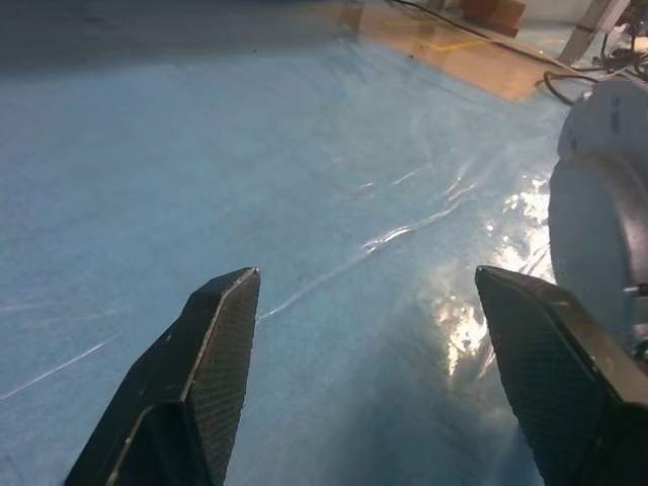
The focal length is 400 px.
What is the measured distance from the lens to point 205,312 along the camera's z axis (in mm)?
76

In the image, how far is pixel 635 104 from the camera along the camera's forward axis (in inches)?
4.02

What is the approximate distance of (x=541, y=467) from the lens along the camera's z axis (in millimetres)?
74

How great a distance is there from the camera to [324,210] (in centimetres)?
21.5

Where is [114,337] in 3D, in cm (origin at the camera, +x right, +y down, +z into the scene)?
(-6.9, 3.0, 13.1)

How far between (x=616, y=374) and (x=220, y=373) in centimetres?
6.6

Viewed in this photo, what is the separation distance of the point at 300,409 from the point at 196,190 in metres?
0.126

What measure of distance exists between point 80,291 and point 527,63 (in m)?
0.759

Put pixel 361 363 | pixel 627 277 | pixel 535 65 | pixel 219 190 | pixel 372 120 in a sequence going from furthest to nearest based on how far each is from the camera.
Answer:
pixel 535 65 > pixel 372 120 > pixel 219 190 > pixel 361 363 > pixel 627 277

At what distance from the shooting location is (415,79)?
1.484 feet

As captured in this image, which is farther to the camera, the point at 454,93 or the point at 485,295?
the point at 454,93

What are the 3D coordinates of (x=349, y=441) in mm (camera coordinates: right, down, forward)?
(8, 59, 120)

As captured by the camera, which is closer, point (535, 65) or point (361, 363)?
point (361, 363)

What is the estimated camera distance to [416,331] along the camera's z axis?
0.526 feet

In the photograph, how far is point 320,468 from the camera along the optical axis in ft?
0.369

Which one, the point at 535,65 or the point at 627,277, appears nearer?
the point at 627,277

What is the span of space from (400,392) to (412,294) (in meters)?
0.052

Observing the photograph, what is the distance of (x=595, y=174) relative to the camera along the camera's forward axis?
10.8 cm

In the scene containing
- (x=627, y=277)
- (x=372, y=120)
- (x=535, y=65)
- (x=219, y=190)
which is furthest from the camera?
(x=535, y=65)

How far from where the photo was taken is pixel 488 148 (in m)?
0.338

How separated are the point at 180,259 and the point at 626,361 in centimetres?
14.8

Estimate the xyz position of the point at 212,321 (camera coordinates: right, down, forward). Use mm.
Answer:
(-20, 14, 73)

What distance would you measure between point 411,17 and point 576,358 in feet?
2.831
